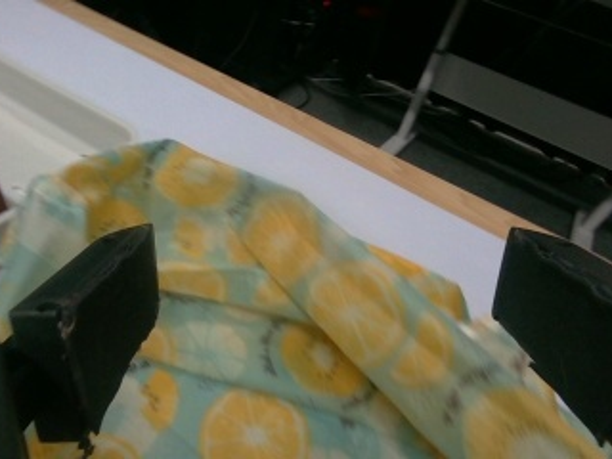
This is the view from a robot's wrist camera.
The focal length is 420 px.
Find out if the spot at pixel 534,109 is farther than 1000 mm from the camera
yes
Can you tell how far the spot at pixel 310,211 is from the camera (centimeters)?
Maybe 21.4 cm.
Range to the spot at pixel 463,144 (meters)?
The camera is 1.830 m from the spot at pixel 463,144.
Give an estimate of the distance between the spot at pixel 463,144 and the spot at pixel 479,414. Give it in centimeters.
Around 182.9 cm.
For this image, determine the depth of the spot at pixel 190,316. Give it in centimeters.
22.7 cm from the camera.
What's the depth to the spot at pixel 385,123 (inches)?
It's about 70.9 in away.
